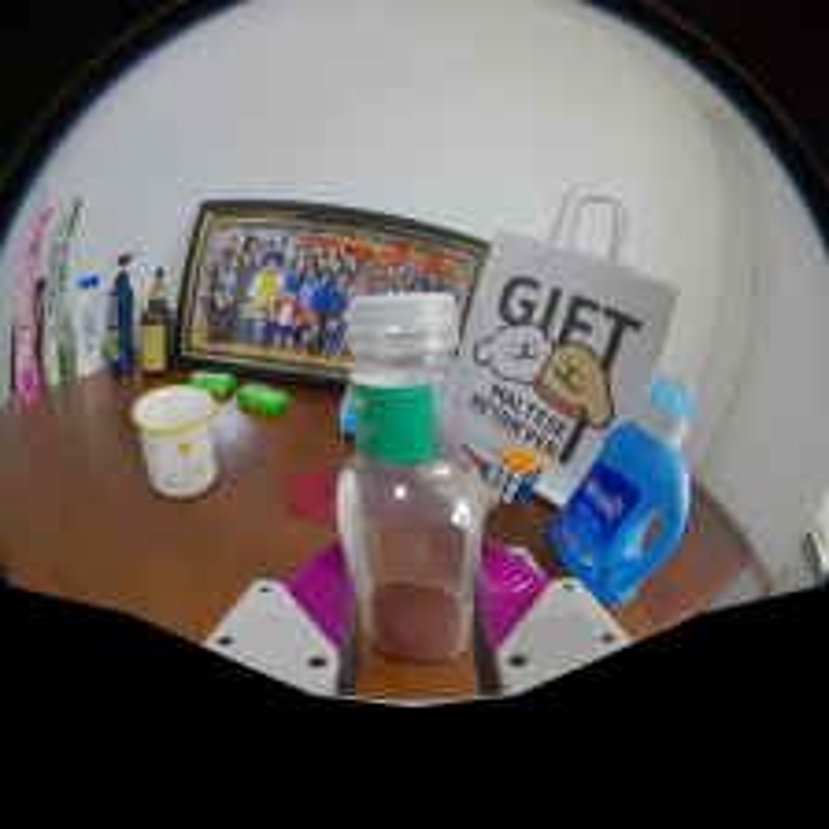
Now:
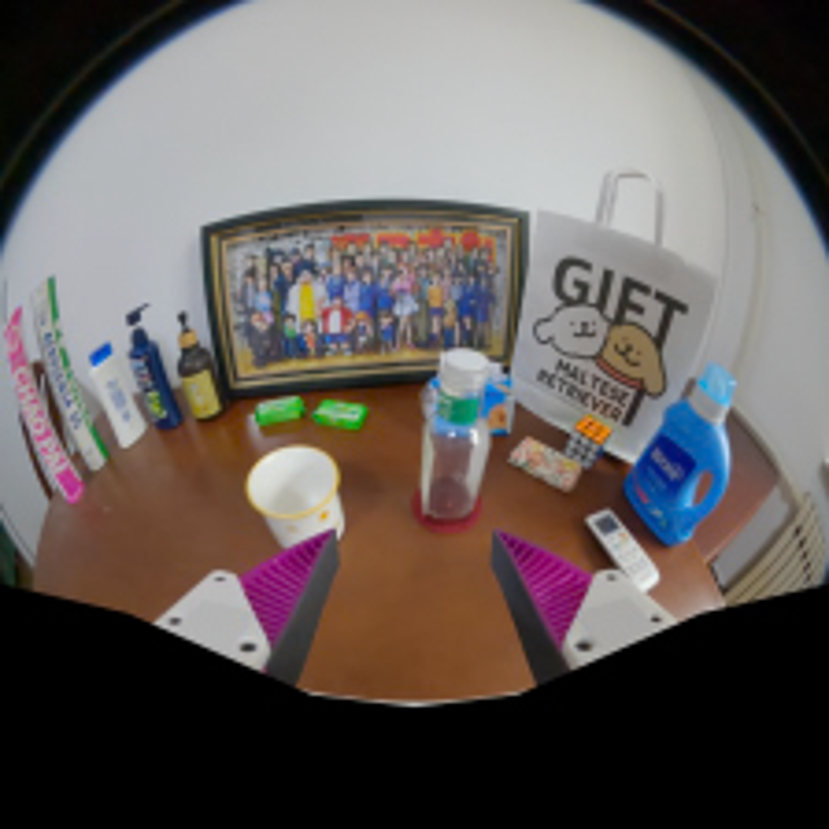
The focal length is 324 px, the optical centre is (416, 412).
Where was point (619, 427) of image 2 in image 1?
[554, 464]
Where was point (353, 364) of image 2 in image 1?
[293, 360]
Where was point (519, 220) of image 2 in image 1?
[484, 250]
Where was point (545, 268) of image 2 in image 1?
[494, 287]
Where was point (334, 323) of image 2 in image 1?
[285, 316]
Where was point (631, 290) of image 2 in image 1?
[579, 308]
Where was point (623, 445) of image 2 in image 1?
[556, 486]
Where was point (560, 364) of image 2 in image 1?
[495, 389]
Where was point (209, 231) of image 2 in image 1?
[206, 207]
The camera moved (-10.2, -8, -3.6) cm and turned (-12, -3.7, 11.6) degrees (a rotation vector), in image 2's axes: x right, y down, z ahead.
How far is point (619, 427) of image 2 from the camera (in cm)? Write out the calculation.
Match in image 1: (554, 464)
Lens distortion: too large to triangulate
Depth ≈ 43.9 cm
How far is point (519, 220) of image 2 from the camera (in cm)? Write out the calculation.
Match in image 1: (484, 250)
Lens distortion: too large to triangulate
Depth ≈ 50.2 cm
